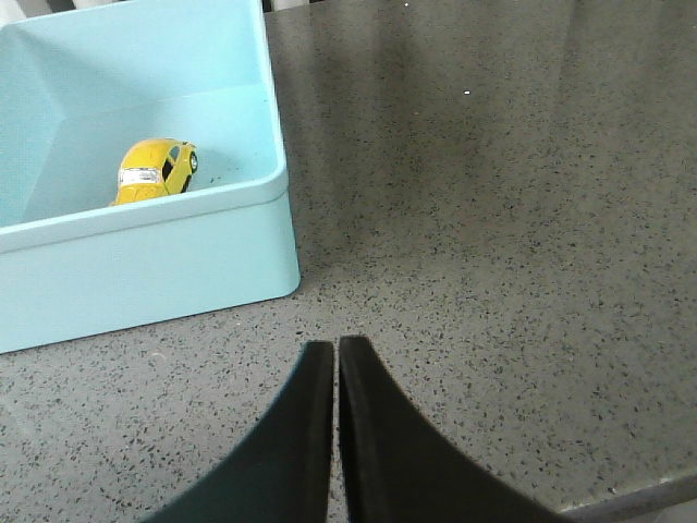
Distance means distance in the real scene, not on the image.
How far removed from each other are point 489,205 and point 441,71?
0.20 m

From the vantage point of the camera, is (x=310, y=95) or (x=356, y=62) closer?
(x=310, y=95)

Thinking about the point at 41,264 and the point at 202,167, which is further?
the point at 202,167

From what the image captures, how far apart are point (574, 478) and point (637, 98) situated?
0.34 metres

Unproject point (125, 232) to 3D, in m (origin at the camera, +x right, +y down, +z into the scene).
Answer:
(-0.117, -0.002, 0.282)

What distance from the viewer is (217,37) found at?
20.70 inches

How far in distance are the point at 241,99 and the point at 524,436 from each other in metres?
0.41

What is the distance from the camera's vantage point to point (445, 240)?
370 millimetres

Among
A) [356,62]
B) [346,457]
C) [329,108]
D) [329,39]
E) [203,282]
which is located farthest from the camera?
[329,39]

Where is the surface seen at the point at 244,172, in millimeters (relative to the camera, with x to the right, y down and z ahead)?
(-88, -54, 450)

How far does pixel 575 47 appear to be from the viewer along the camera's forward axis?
0.53 meters

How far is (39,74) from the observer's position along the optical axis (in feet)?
1.69

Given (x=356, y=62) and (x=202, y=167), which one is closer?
(x=202, y=167)

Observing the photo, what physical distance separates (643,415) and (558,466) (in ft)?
0.17

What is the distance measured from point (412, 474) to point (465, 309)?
267 mm

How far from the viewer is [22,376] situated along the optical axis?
32.9 cm

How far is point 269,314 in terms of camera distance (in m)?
0.34

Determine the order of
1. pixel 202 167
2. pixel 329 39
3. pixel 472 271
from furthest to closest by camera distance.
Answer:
pixel 329 39 → pixel 202 167 → pixel 472 271

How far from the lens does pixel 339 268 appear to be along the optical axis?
0.36 metres

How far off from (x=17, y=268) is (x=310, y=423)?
26.8 centimetres

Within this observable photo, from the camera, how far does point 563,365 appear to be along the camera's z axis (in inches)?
11.55

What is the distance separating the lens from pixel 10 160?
0.43 metres

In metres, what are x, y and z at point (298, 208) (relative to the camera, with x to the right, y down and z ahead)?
(-0.039, -0.022, 0.412)
